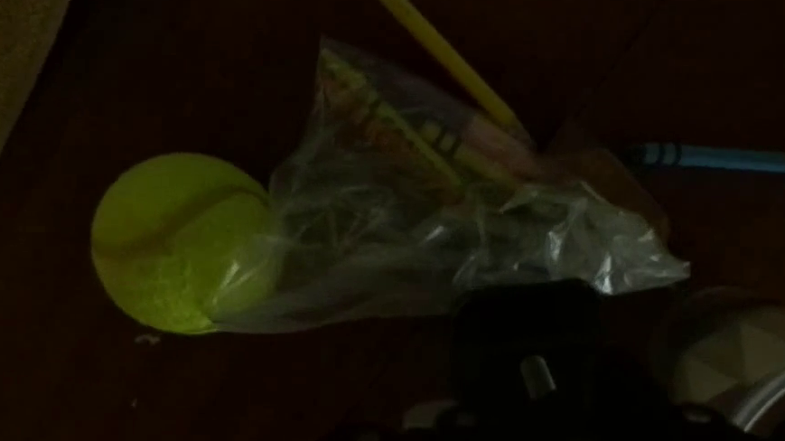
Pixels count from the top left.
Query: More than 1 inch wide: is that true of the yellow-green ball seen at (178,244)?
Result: yes
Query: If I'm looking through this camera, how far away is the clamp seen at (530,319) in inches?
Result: 7.7
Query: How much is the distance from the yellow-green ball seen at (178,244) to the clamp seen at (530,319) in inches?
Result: 4.5
